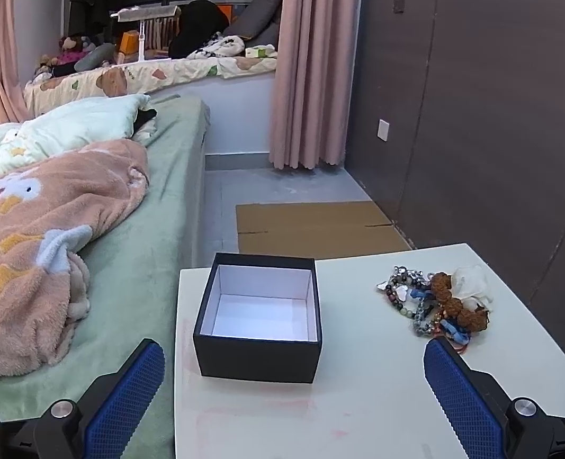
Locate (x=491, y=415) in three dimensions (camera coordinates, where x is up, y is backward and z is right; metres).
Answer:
(-0.045, -0.058, 0.052)

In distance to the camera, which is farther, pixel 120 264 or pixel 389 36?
pixel 389 36

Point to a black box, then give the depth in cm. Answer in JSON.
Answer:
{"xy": [257, 318], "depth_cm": 34.1}

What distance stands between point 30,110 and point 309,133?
65.39 inches

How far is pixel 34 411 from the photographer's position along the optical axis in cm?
20.9

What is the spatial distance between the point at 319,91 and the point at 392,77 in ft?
1.366

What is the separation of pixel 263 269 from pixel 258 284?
0.069 ft

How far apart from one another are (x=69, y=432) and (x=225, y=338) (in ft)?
0.634

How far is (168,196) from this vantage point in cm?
61.1

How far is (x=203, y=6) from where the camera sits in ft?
5.642

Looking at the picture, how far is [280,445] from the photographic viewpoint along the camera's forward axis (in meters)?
0.220

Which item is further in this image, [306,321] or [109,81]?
[109,81]

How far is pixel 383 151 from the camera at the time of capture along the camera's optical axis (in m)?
1.472

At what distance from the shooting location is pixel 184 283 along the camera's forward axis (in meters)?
0.385

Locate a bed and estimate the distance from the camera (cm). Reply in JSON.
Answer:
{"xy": [125, 263], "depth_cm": 41.6}

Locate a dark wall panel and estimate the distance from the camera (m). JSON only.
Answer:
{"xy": [530, 95], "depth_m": 0.609}

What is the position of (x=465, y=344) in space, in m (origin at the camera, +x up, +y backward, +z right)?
(-0.127, -0.309, 0.206)

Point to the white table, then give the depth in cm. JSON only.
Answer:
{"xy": [319, 440], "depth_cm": 22.5}

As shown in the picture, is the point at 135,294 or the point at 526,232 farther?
the point at 526,232

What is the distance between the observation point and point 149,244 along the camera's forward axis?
46.0 centimetres

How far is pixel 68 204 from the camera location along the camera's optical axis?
0.424m
